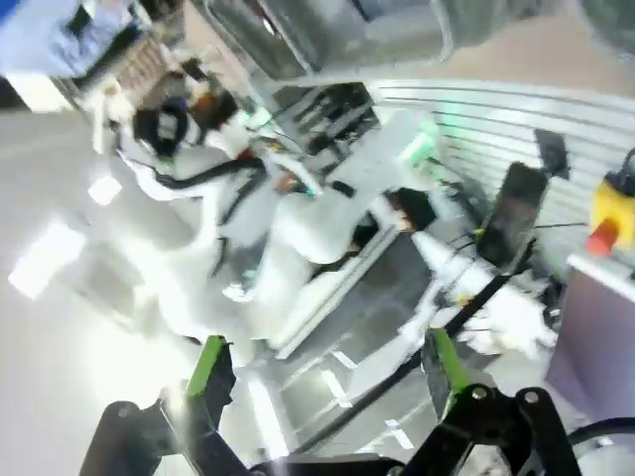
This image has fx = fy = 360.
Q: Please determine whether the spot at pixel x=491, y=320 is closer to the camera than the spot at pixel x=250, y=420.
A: Yes
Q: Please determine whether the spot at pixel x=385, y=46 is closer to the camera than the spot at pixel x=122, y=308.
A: Yes
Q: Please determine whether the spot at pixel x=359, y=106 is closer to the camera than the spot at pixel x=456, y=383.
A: No
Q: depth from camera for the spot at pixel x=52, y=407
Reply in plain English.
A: The spot at pixel x=52, y=407 sits about 1.32 m away.
